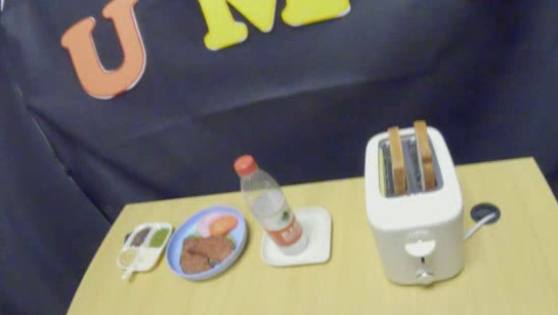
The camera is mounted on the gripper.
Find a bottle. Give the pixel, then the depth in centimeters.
(272, 206), 51.1cm
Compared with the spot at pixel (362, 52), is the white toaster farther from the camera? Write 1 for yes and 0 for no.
0
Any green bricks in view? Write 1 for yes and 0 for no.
0
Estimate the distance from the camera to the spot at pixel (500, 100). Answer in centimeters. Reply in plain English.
62.3cm from the camera.
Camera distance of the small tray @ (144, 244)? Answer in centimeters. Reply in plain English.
Approximately 73.8cm.
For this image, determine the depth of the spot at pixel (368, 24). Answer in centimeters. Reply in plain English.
That's 61.7cm.
